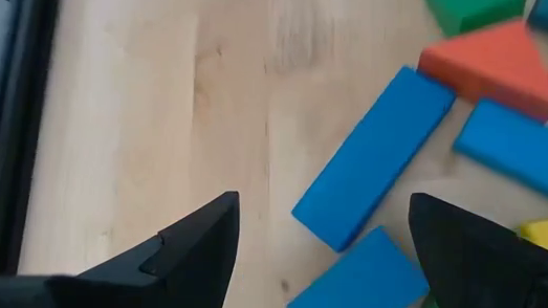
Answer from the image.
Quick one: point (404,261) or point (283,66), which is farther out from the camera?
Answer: point (283,66)
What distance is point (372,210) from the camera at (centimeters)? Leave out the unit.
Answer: 15.3
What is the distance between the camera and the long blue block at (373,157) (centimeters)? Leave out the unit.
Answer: 15.2
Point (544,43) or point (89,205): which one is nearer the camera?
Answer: point (544,43)
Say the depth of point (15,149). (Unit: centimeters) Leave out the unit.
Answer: 21.9
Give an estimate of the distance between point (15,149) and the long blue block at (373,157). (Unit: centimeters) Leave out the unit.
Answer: 21.5
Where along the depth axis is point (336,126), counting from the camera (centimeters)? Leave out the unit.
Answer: 17.5
